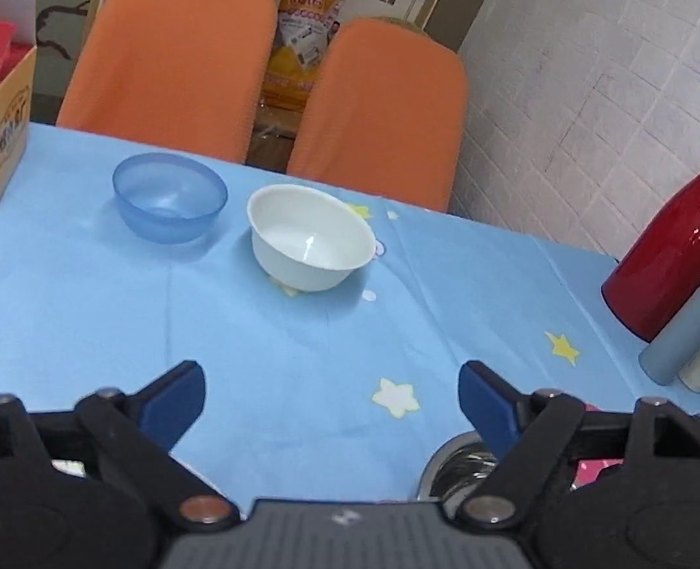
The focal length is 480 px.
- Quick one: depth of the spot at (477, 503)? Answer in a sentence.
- Relative to the camera, the spot at (477, 503) sits at a depth of 63 mm.
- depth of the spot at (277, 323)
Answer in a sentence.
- The distance between the lens and the spot at (277, 323) is 374 mm.
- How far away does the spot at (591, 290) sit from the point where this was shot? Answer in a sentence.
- The distance from the camera to the spot at (591, 290) is 653 mm.
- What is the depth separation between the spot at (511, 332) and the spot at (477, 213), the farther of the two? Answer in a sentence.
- From the viewpoint, the spot at (477, 213) is farther than the spot at (511, 332) by approximately 698 mm.
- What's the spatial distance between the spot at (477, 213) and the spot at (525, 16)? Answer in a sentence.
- The spot at (477, 213) and the spot at (525, 16) sit about 550 mm from each other.
